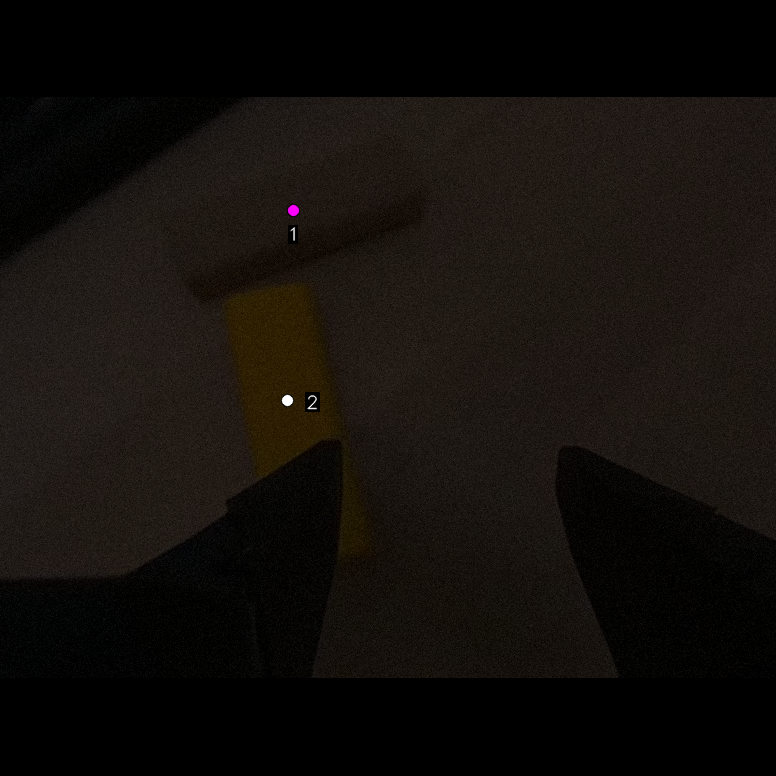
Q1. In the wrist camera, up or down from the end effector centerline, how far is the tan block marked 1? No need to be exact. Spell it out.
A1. Up by forty-eight millimetres.

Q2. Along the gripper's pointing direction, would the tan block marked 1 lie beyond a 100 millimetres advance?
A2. No.

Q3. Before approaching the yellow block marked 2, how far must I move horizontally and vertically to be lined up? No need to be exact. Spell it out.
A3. Left by forty-one millimetres and up by two millimetres.

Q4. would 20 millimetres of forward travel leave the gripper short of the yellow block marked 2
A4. Yes.

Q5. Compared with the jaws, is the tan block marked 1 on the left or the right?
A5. Left.

